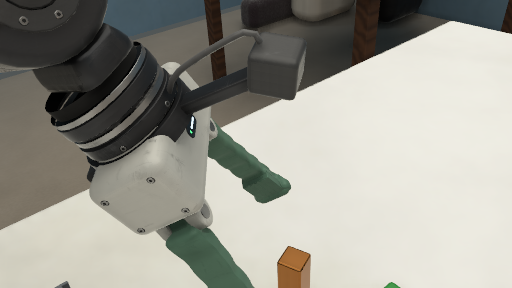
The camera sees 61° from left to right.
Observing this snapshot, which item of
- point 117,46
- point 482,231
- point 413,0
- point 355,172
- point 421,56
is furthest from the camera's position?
point 413,0

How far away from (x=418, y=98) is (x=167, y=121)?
1.974 ft

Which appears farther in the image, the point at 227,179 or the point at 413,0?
the point at 413,0

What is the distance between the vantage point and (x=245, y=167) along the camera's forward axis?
1.152 feet

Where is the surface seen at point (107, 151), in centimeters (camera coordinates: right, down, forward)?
(-7.5, 0.4, 21.9)

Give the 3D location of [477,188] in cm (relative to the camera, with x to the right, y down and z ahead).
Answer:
(27.2, 5.5, 53.0)

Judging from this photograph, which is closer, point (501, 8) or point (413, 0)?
point (501, 8)

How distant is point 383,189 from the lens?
0.537 meters

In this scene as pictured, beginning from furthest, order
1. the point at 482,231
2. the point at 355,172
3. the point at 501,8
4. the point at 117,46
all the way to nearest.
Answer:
the point at 501,8 → the point at 355,172 → the point at 482,231 → the point at 117,46

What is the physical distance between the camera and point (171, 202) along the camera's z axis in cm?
21.9

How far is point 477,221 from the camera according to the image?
0.484 m

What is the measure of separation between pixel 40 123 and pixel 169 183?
2285 mm

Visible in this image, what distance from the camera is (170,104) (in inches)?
8.90

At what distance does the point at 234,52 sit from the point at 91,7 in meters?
2.773

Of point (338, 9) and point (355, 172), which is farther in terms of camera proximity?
point (338, 9)

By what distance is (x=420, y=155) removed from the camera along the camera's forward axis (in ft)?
1.944

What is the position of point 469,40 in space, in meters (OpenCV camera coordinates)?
(0.460, -0.223, 0.929)

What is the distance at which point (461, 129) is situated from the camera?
64.1cm

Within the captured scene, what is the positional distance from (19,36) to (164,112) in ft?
0.245

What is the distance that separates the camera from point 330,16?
3.390 m

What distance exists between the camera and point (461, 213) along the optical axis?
0.496 metres

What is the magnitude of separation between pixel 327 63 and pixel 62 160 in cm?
161.3

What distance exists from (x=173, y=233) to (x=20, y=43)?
12.3 cm
